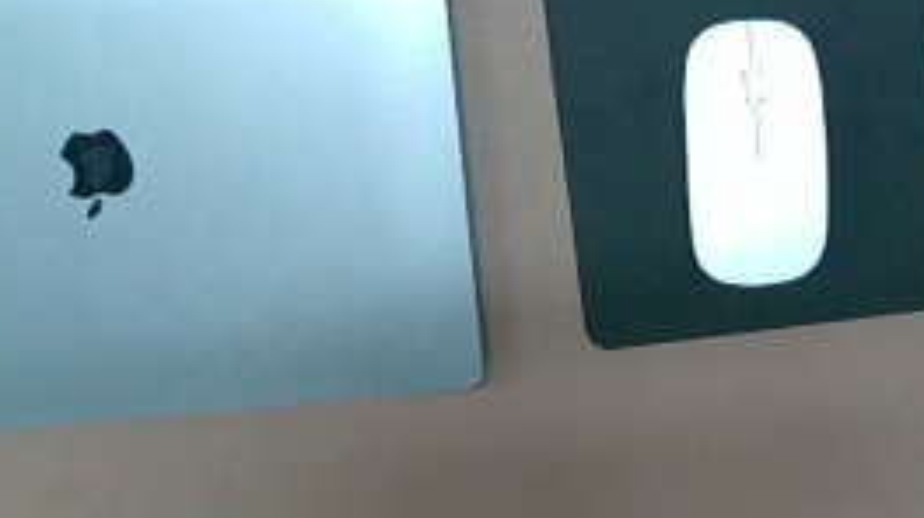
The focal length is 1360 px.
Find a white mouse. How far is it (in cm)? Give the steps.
Position in the image: (754, 71)
Opposite edges: (750, 21), (761, 283)
Size in pixels = √((761 − 750)² + (283 − 21)²) = 262 px
True size ≈ 11.3 cm
Distance = focal length × true size ÷ size in pixels = 1360 × 11.3 ÷ 262 = 58.7 cm
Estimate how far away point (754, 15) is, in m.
0.574
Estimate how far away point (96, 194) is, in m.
0.577
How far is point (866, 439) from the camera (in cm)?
59.9
